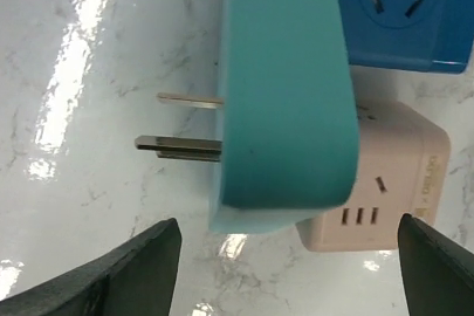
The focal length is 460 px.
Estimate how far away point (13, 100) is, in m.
0.20
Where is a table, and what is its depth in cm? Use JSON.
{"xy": [16, 66], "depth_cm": 19.0}
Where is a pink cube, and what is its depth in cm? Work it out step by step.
Location: (403, 184)
Endpoints: (351, 251), (419, 114)
Size in pixels = √((419 − 351)² + (251 − 114)²) = 153 px
Real size ≈ 6.7 cm
Distance from the camera = focal length × real size / size in pixels = 460 × 6.7 / 153 = 20.1 cm
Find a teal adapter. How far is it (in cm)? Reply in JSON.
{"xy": [286, 55], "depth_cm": 11.0}
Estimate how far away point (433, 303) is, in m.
0.11
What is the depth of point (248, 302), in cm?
26.7
